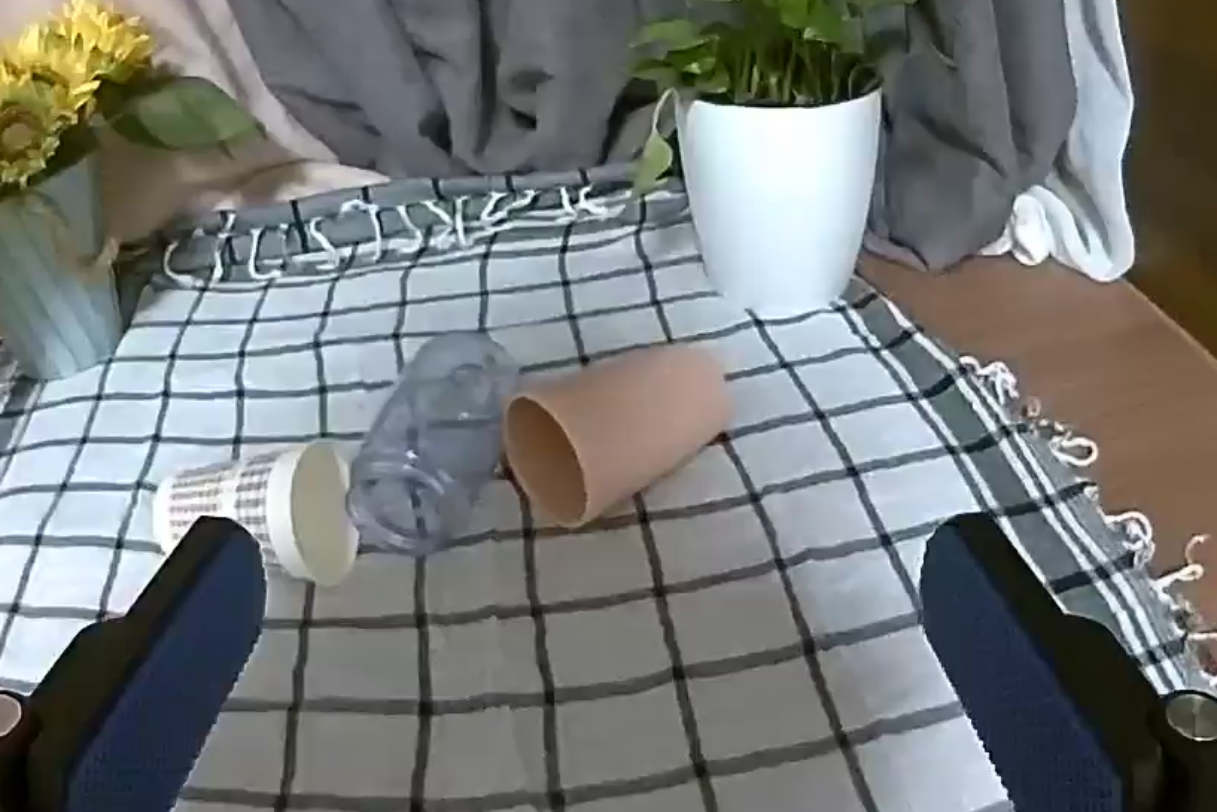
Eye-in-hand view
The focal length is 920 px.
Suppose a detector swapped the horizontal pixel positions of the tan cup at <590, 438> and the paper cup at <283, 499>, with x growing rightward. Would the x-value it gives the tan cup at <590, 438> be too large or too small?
too small

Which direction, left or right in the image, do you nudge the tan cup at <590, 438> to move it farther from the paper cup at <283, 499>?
right

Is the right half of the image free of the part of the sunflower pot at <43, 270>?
yes

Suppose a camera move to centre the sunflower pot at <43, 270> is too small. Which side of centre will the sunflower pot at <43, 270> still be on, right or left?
left

